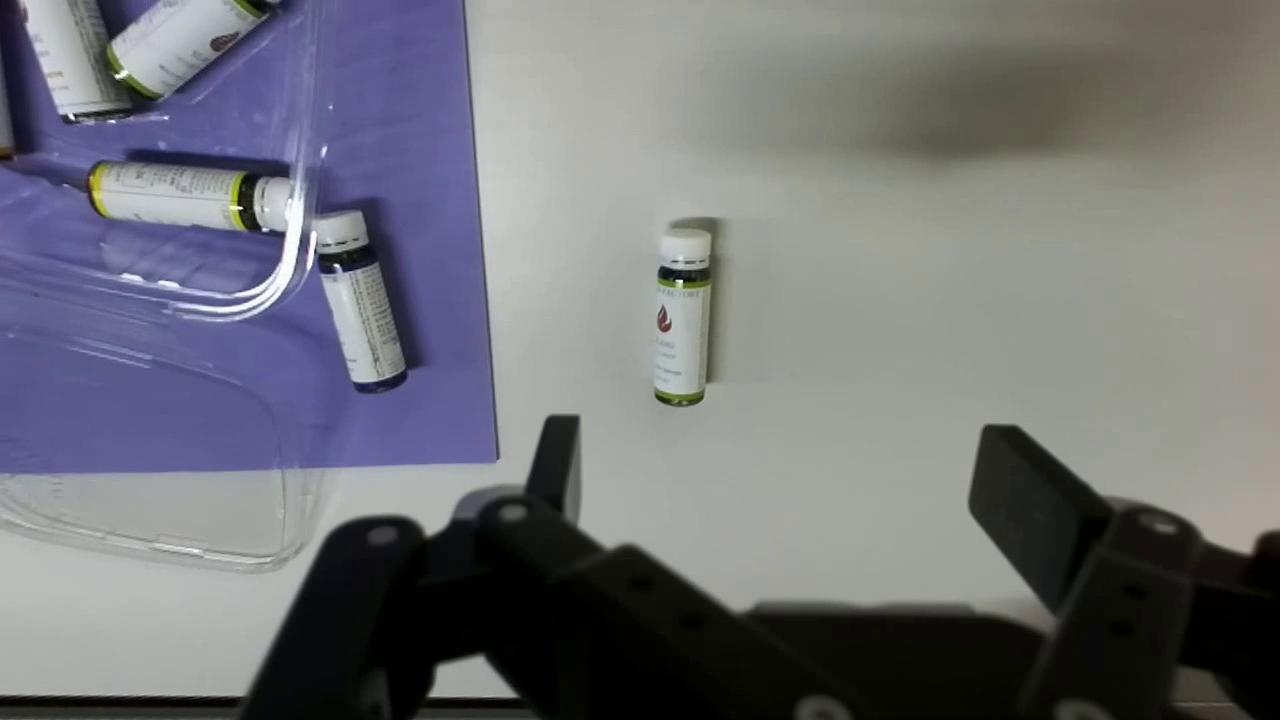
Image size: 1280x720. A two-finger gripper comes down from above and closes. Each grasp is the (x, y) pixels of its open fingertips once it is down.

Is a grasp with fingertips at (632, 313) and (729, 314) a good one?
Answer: Yes

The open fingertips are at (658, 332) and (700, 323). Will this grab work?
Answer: No

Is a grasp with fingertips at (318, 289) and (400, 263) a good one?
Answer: Yes

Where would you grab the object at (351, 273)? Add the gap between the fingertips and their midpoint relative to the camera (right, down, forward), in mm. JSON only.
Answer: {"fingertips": [[317, 303], [415, 291]], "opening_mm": 44, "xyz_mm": [-124, -30, 327]}

